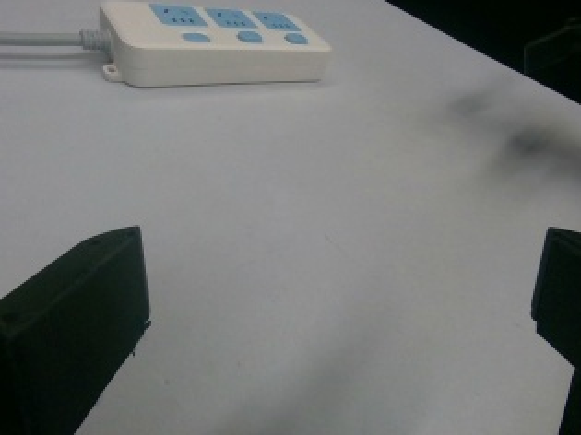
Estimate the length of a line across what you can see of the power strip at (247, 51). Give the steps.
Actual size ≈ 16.2 cm
Edge pixels: (111, 42), (328, 57)
Apparent size = √((328 - 111)² + (57 - 42)²) = 218 px
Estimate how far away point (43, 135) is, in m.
0.208
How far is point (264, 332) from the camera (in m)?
0.167
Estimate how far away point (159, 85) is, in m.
0.266
